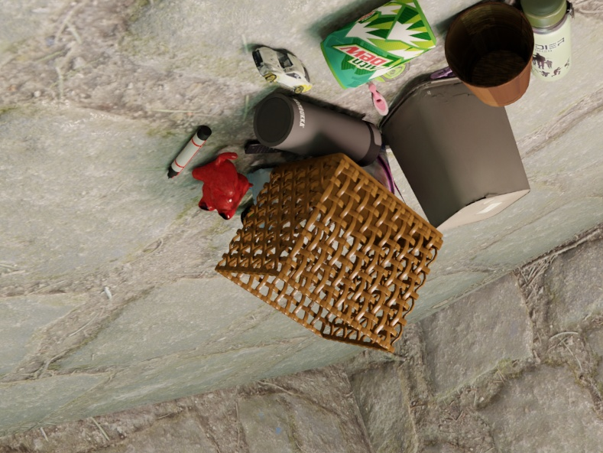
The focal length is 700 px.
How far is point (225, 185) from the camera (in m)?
1.159
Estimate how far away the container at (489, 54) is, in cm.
111.1
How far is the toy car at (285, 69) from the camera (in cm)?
97.0
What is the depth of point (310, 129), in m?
1.110
